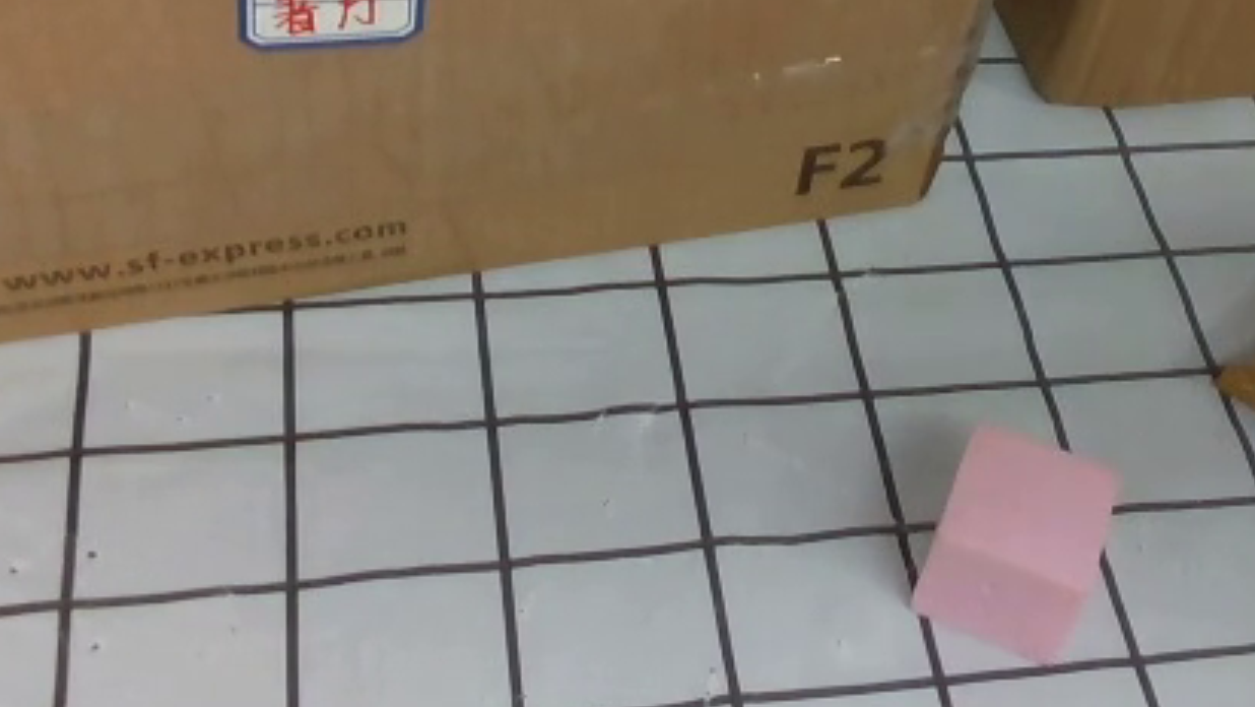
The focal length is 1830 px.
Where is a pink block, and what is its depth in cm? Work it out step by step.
Pixel: (1025, 525)
Opposite edges: (987, 640), (1056, 448)
Size in the image = √((1056 − 987)² + (640 − 448)²) = 204 px
Real size ≈ 4.6 cm
Depth = focal length × real size ÷ size in the image = 1830 × 4.6 ÷ 204 = 41.3 cm
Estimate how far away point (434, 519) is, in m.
0.428
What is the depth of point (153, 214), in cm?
42.2
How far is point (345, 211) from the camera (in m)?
0.441
